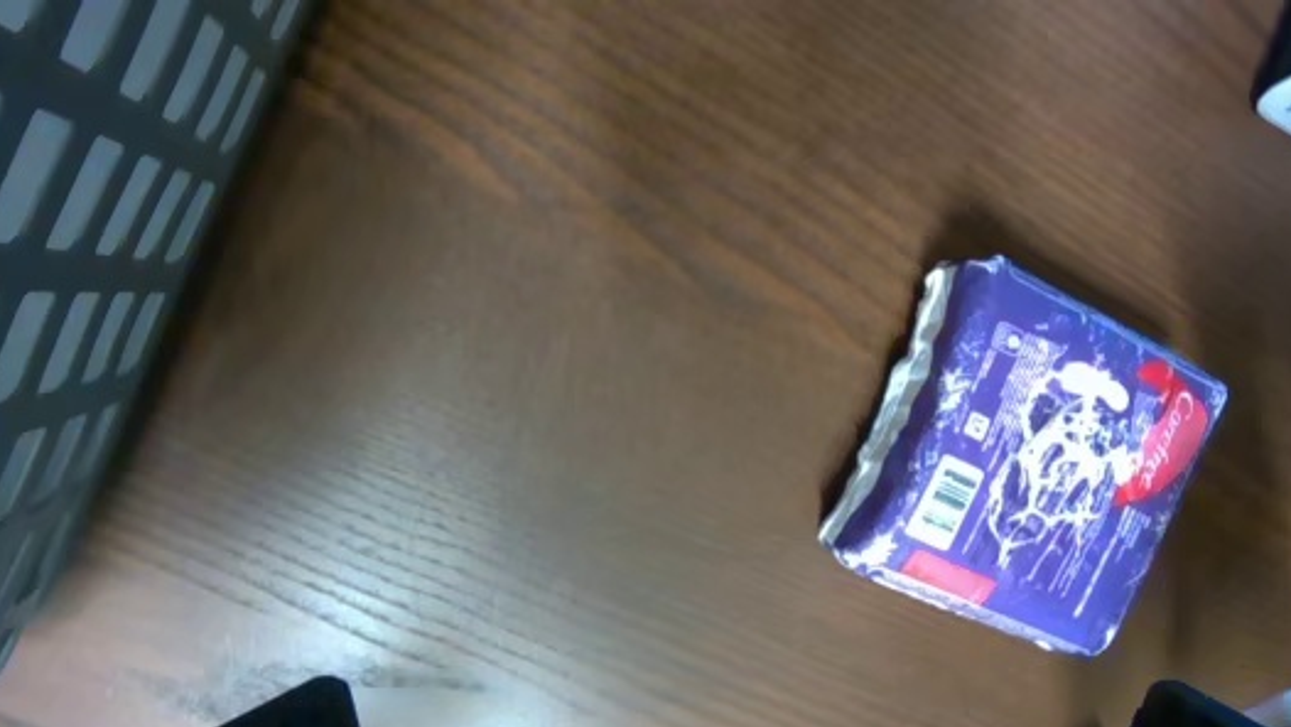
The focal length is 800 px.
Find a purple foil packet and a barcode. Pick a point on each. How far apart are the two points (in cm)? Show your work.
Purple foil packet: pixel (1046, 416), depth ≈ 30.0 cm
Barcode: pixel (943, 507), depth ≈ 29.6 cm
Offset across the image ≈ 5.2 cm
Depth offset = 30.0 - 29.6 = 0.4 cm
Total distance = sqrt(offset across the image^2 + depth offset^2) = sqrt(5.2^2 + 0.4^2) = 5.2 cm
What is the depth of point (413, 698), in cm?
31.5
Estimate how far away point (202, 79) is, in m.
0.195
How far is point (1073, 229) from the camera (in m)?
0.355
